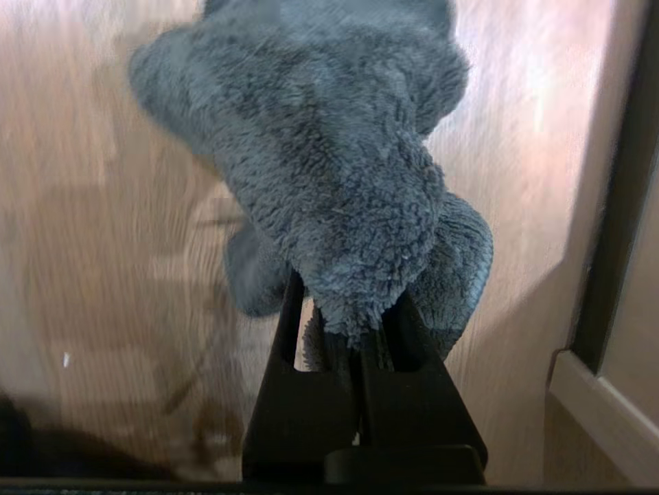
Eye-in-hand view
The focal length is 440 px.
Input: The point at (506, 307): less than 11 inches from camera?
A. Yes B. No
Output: B. No
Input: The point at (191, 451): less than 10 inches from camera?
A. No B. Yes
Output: A. No
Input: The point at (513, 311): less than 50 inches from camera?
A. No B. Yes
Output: B. Yes
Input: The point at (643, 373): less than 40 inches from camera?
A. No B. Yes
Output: B. Yes
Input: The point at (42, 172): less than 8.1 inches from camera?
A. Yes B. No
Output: B. No
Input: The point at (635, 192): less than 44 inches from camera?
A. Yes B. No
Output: A. Yes
